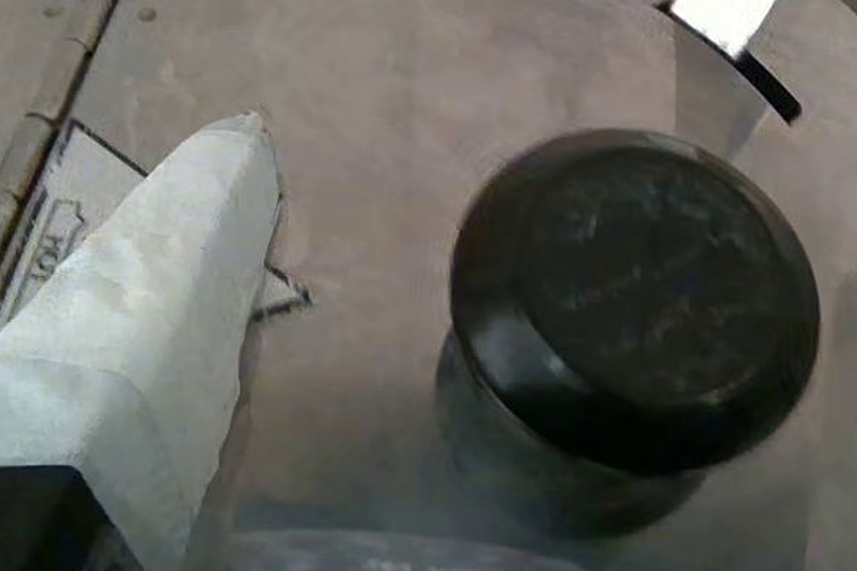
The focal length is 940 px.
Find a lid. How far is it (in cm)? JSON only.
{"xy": [633, 284], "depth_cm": 10.7}
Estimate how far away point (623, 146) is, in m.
0.12
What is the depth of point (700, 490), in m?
0.12
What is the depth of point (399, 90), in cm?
14.4
